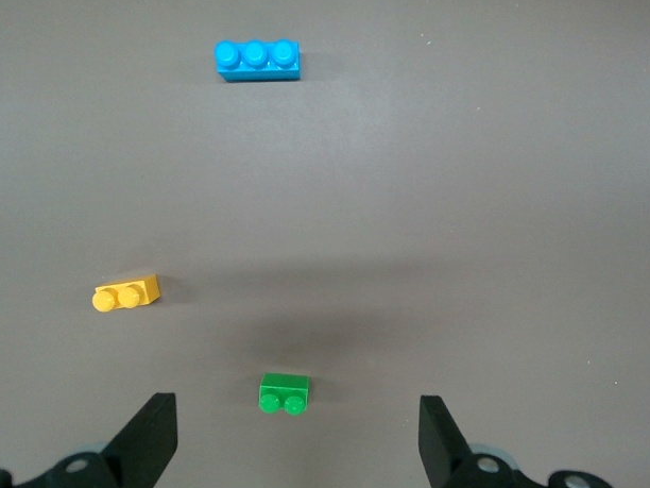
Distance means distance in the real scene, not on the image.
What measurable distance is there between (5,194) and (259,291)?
0.346 meters

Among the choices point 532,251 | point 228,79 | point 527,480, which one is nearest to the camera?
point 527,480

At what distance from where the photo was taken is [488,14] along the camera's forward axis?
19.73 inches

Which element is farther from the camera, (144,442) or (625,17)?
(625,17)

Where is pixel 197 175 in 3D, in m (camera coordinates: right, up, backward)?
(-0.163, 0.087, -0.525)

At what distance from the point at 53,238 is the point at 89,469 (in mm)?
525

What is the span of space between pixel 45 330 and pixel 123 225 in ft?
0.605

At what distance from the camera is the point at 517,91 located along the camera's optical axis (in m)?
0.516

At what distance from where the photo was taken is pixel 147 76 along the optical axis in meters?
0.505

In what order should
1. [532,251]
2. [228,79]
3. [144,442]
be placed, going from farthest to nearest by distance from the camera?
1. [532,251]
2. [228,79]
3. [144,442]

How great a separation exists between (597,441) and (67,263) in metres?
0.787

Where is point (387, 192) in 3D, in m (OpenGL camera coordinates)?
(0.080, 0.066, -0.533)

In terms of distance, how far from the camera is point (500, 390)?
579mm

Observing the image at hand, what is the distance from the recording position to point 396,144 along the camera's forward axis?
52.4 cm

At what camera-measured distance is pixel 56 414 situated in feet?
1.877

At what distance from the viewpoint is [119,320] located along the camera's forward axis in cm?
55.3

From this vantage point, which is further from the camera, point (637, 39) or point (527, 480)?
point (637, 39)

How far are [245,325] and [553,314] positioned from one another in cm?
42.3

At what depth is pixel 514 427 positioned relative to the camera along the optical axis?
588 mm

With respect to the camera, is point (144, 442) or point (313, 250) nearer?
point (144, 442)

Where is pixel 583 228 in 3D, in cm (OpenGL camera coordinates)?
(34.5, 2.1, -54.4)

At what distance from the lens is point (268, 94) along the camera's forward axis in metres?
0.512

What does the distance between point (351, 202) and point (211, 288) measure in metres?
0.217
